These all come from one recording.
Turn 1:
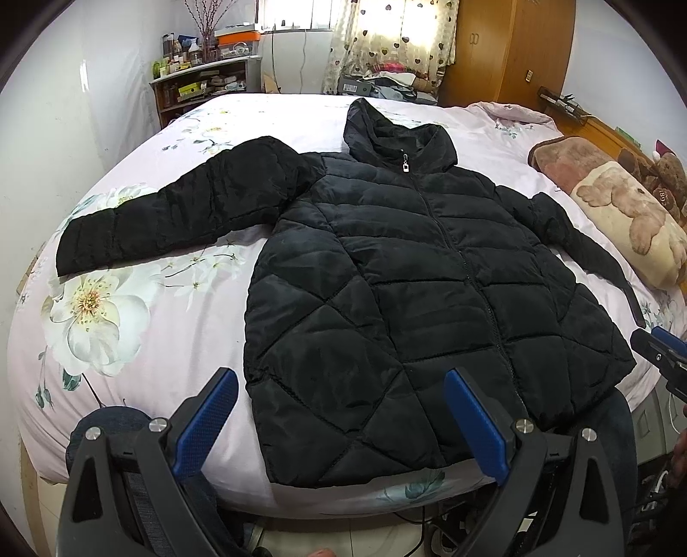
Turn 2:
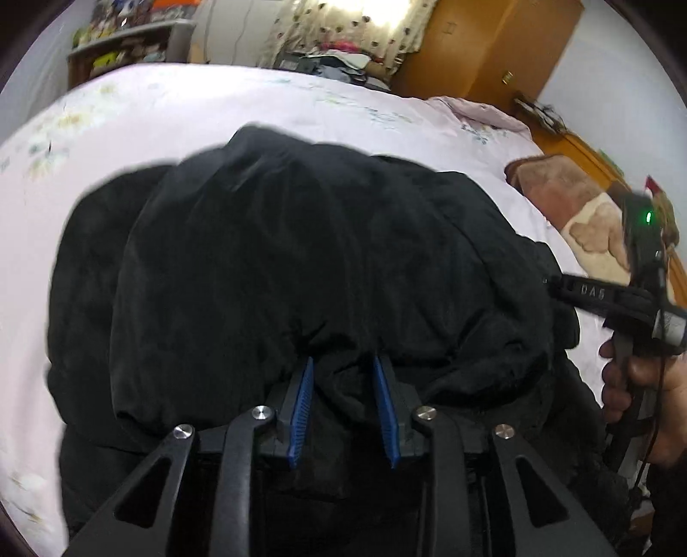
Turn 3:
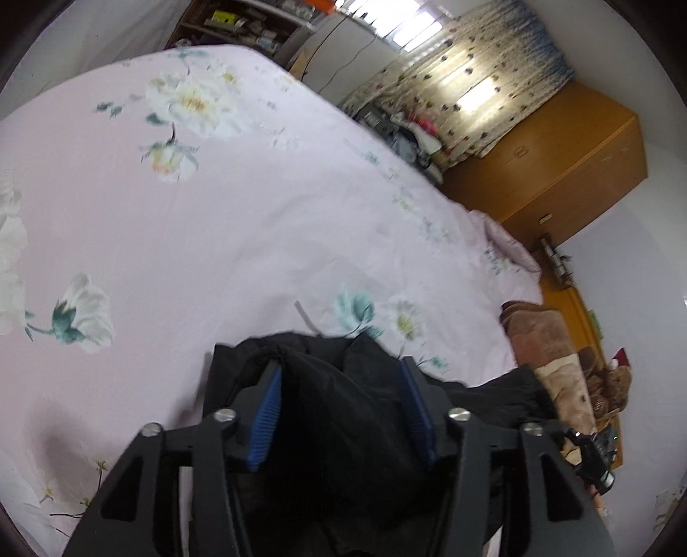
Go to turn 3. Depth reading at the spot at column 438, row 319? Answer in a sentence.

The spot at column 438, row 319 sits 0.534 m from the camera.

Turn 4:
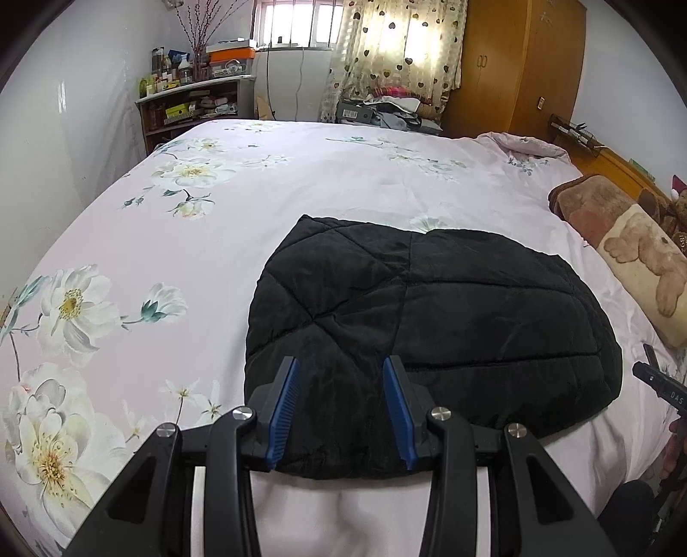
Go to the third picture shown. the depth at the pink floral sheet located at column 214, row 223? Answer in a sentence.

The camera is separated from the pink floral sheet located at column 214, row 223 by 0.263 m.

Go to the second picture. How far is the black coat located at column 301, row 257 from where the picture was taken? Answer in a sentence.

The range from the camera to the black coat located at column 301, row 257 is 0.115 m.

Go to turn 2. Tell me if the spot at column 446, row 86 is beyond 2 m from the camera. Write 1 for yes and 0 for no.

0

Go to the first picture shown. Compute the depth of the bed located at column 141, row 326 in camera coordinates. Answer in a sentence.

The range from the camera to the bed located at column 141, row 326 is 0.241 m.

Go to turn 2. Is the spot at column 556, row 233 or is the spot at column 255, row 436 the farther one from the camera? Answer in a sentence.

Between the spot at column 255, row 436 and the spot at column 556, row 233, the one that lies farther from the camera is the spot at column 556, row 233.

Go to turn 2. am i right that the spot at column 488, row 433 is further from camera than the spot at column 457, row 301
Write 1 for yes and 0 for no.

0

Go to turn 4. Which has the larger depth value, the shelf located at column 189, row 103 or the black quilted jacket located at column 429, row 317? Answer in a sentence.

Comparing the shelf located at column 189, row 103 with the black quilted jacket located at column 429, row 317, the object at greater depth is the shelf.

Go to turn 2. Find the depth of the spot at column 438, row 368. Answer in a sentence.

The camera is separated from the spot at column 438, row 368 by 0.116 m.

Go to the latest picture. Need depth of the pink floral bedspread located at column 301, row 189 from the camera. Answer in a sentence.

The pink floral bedspread located at column 301, row 189 sits 0.490 m from the camera.

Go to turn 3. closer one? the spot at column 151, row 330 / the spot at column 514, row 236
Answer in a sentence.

Measured from the camera, the closer of the spot at column 151, row 330 and the spot at column 514, row 236 is the spot at column 151, row 330.

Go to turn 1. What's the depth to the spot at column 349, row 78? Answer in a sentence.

Seen from the camera, the spot at column 349, row 78 lies at a depth of 1.417 m.

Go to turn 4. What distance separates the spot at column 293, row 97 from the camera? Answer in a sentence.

The z-distance from the camera to the spot at column 293, row 97 is 1.523 m.

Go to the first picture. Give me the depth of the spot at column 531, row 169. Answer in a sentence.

Along the camera's viewing axis, the spot at column 531, row 169 is 0.665 m out.

